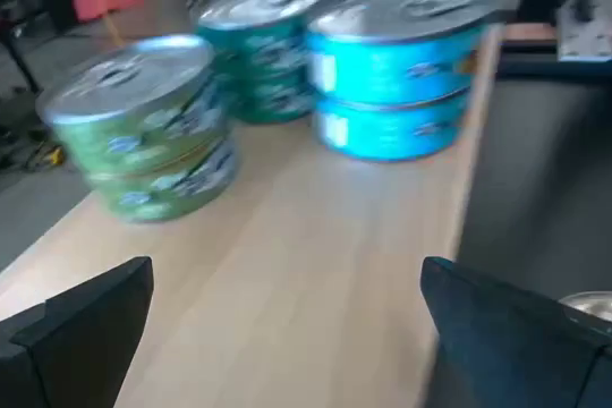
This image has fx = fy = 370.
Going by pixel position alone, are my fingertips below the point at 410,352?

no

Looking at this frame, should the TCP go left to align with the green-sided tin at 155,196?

yes

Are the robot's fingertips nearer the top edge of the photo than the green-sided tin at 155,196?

no

